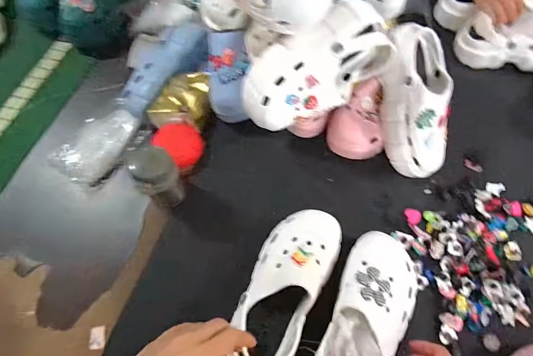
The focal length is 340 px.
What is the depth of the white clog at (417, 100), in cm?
57.5
